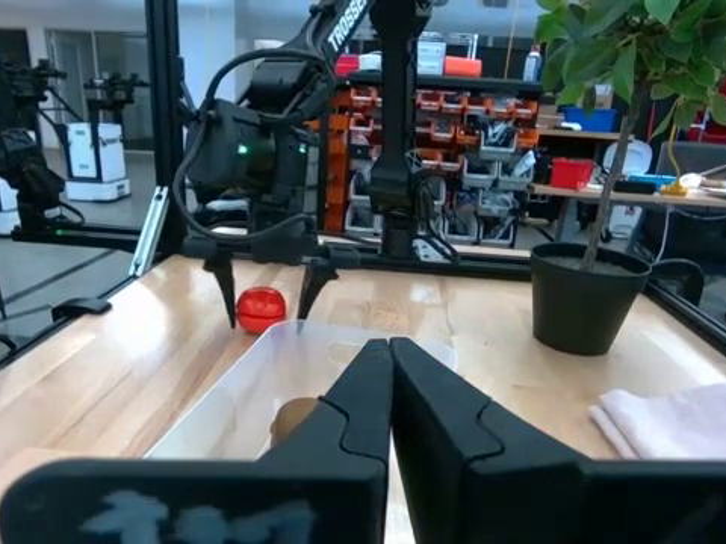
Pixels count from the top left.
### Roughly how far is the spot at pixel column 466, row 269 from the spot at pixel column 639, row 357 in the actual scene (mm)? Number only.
275

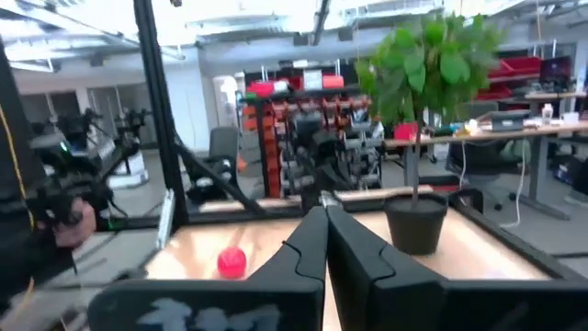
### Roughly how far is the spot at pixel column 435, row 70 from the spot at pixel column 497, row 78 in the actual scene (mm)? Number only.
4259

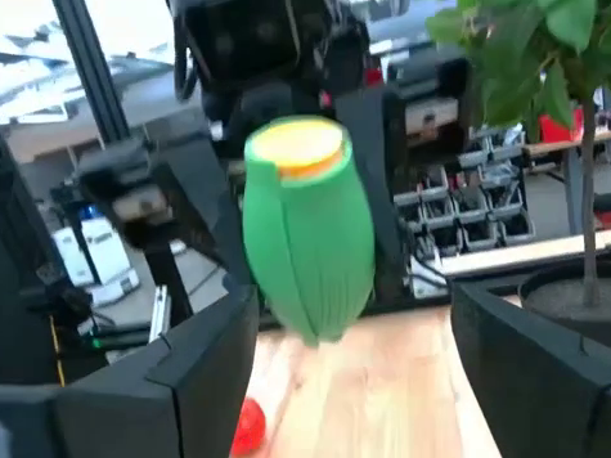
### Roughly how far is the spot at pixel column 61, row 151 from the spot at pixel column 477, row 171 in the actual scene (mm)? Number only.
4075

